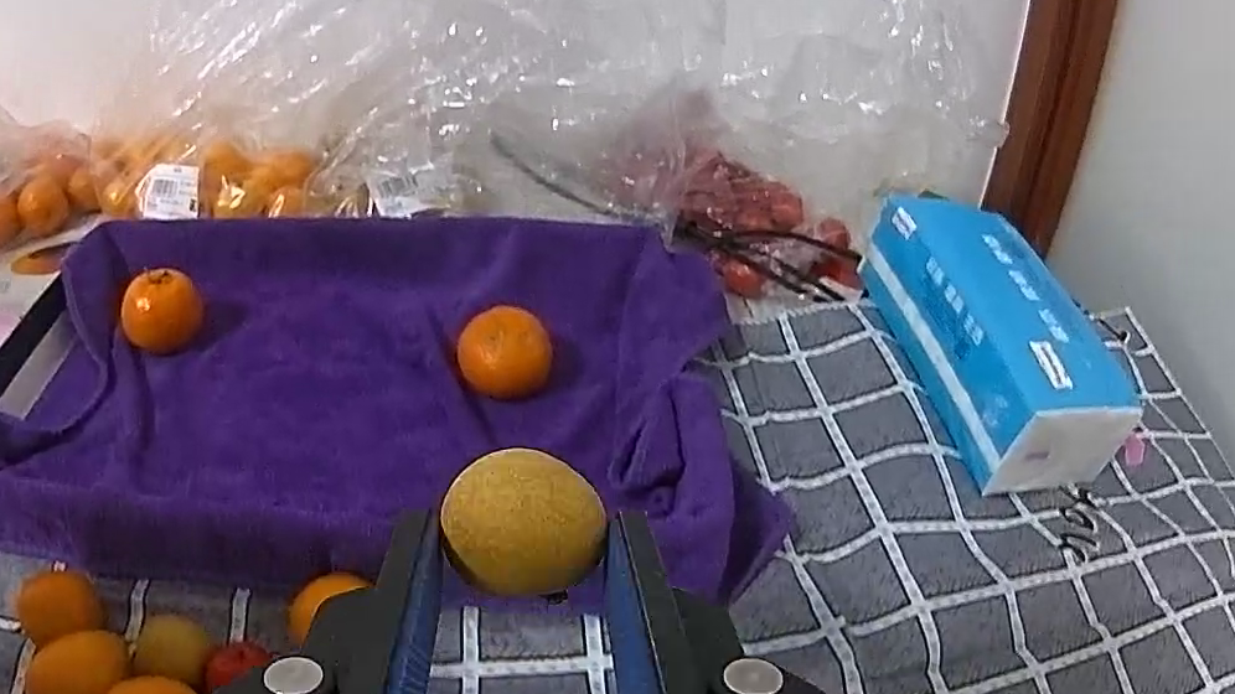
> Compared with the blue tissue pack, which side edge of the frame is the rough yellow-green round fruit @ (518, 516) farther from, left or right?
right
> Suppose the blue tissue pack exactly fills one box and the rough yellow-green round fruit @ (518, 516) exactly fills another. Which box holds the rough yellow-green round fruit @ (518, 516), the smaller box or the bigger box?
the smaller box
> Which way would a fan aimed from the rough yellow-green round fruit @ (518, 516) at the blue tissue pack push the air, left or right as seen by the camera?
right
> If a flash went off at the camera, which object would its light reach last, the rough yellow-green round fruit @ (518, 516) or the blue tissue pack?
the blue tissue pack
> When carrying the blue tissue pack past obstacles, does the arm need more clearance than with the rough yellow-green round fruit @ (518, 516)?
yes
